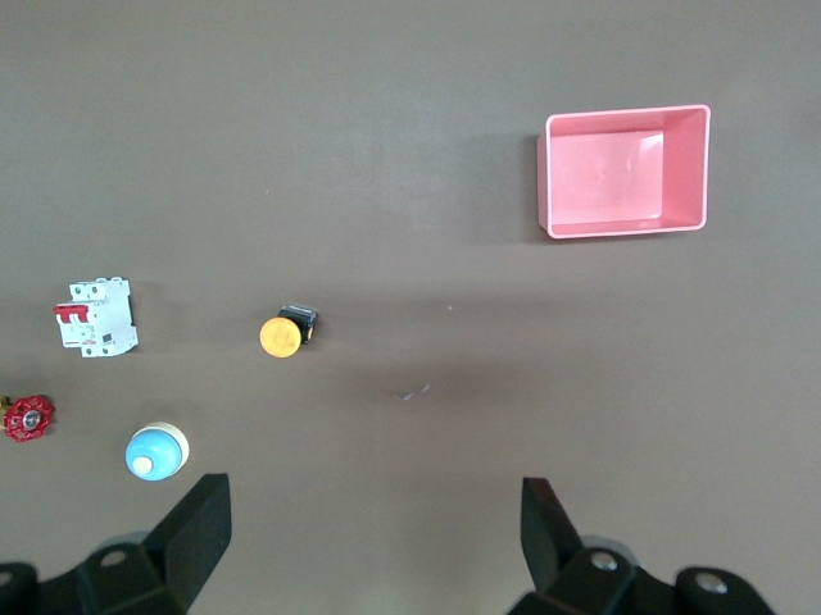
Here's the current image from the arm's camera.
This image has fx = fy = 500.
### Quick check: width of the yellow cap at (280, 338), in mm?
Roughly 39 mm

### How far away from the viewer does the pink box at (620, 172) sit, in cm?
Roughly 51.0 cm

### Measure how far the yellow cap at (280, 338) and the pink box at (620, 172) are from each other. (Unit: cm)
Roughly 38.2 cm

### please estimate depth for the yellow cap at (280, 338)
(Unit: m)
Roughly 0.472 m

